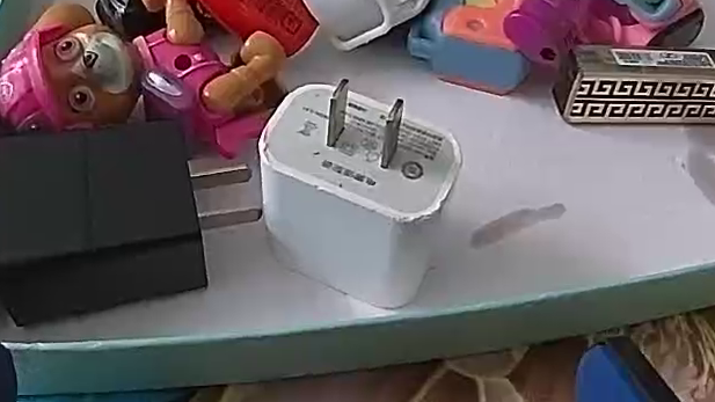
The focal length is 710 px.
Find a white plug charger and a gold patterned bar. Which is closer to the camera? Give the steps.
White plug charger: pixel (365, 195), depth ≈ 14.3 cm
Gold patterned bar: pixel (672, 85), depth ≈ 19.4 cm
Compare the depths: 14.3 < 19.4
Closer: white plug charger
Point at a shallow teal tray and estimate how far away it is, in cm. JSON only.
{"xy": [523, 312], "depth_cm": 14.3}
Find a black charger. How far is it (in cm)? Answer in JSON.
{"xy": [93, 224], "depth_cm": 15.4}
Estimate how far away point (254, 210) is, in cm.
17.6
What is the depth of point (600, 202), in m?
0.19
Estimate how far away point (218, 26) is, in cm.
22.4
